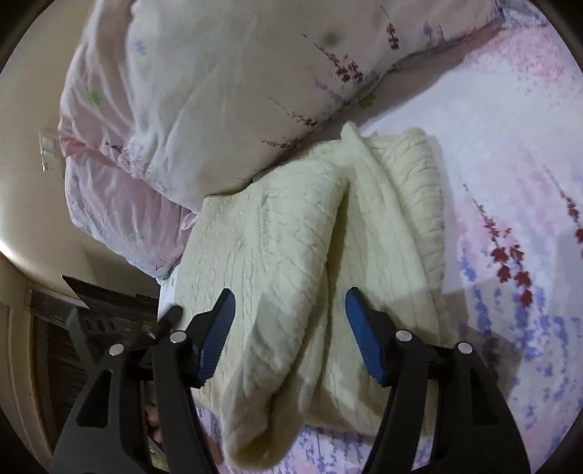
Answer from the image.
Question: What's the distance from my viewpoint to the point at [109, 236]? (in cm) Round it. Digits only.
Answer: 41

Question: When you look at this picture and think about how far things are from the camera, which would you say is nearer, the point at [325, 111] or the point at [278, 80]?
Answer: point at [278, 80]

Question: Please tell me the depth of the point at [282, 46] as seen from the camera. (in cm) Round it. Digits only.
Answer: 11

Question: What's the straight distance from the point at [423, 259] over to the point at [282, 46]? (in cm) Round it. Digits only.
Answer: 16

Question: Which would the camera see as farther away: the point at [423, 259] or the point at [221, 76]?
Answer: point at [221, 76]

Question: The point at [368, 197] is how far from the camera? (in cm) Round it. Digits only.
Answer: 13

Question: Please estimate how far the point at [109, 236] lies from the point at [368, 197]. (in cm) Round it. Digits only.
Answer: 57

